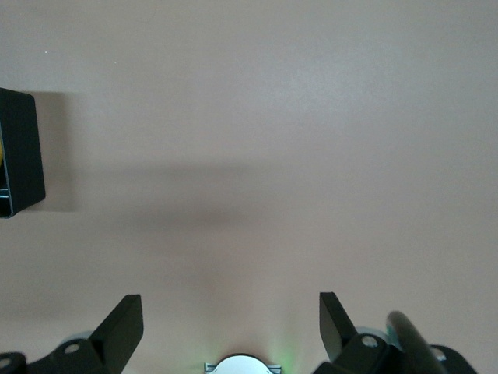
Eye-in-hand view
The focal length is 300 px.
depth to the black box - 23 inches.
